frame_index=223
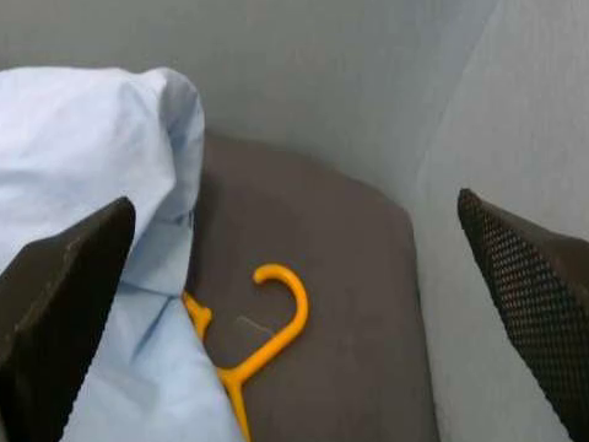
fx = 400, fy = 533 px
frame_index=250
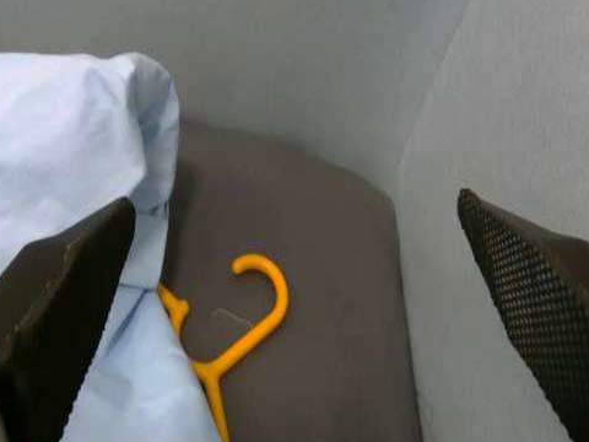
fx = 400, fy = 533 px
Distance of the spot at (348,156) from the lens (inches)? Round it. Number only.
20

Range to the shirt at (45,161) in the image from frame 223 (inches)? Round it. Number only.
10

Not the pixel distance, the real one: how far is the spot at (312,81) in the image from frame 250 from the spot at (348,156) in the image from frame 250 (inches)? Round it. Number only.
4

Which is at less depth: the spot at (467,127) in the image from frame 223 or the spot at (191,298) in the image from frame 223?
spot at (191,298) in the image from frame 223

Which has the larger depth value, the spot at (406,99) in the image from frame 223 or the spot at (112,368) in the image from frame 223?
spot at (406,99) in the image from frame 223

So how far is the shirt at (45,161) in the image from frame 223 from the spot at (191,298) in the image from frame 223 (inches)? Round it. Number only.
6

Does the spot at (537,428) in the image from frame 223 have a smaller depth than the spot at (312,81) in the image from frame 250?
Yep.

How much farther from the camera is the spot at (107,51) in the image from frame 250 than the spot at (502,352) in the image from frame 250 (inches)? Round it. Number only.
6

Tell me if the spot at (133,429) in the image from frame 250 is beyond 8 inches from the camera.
Yep.

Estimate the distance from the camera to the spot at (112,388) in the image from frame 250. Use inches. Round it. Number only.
11

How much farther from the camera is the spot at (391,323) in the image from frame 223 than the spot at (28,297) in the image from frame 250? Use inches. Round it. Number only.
14

